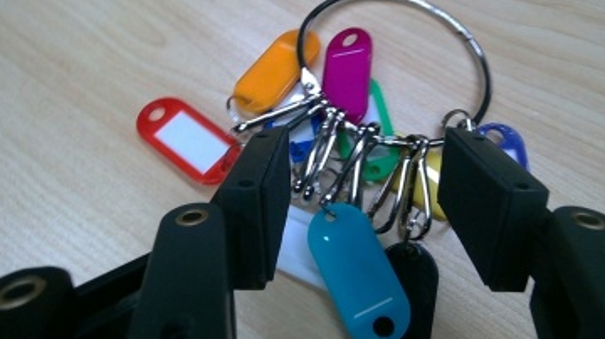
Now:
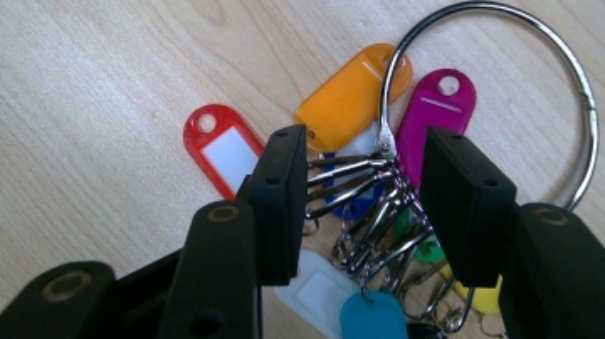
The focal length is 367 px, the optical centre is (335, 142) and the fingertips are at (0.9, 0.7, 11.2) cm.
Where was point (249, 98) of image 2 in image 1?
[191, 90]
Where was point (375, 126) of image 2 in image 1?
[299, 80]
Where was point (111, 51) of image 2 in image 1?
[70, 80]
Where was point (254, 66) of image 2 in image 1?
[193, 67]
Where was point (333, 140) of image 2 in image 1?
[267, 99]
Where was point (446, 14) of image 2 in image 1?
[333, 1]
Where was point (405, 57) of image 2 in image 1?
[310, 33]
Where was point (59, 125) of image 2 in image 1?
[20, 144]
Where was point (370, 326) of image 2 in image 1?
[340, 239]
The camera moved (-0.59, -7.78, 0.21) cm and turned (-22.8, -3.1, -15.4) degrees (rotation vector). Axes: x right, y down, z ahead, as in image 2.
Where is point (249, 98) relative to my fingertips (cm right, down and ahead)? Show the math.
In image 1: (191, 90)
Lens distortion: small
Without the rotation = (191, 90) rotated by (22.8, 3.1, 15.4) degrees = (234, -115)
Disparity in y = -115 - 98 = -213 px
Pixels from centre = -115 - 142 = -257 px
Depth = (focal length * move down - pixels from centre * move ahead) / disparity = (367 * (-7.78) - (-257) * 0.21) / (-213) = (-2855.26 - (-53.97)) / (-213) = -2801.29 / (-213) = 13.2 cm
Right of the camera = (x - centre x) * depth / focal length = (249 - 335) * 13.2 / 367 = -3.1 cm
Down from the camera = (y - centre y) * depth / focal length = (98 - 142) * 13.2 / 367 = -1.6 cm
From the fingertips = (right, down, depth) - fingertips = (-3.1, -1.6, 13.2) - (0.9, 0.7, 11.2) = (-4.0, -2.3, 2.0) cm
Is that point where the fingertips would close? no
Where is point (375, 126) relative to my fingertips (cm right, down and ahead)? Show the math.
In image 1: (299, 80)
Lens distortion: small
Without the rotation = (299, 80) rotated by (22.8, 3.1, 15.4) degrees = (357, -95)
Disparity in y = -95 - 126 = -221 px
Pixels from centre = -95 - 142 = -237 px
Depth = (focal length * move down - pixels from centre * move ahead) / disparity = (367 * (-7.78) - (-237) * 0.21) / (-221) = (-2855.26 - (-49.77)) / (-221) = -2805.49 / (-221) = 12.7 cm
Right of the camera = (x - centre x) * depth / focal length = (375 - 335) * 12.7 / 367 = 1.4 cm
Down from the camera = (y - centre y) * depth / focal length = (126 - 142) * 12.7 / 367 = -0.6 cm
From the fingertips = (right, down, depth) - fingertips = (1.4, -0.6, 12.7) - (0.9, 0.7, 11.2) = (0.5, -1.3, 1.5) cm
Is that point where the fingertips would close? no
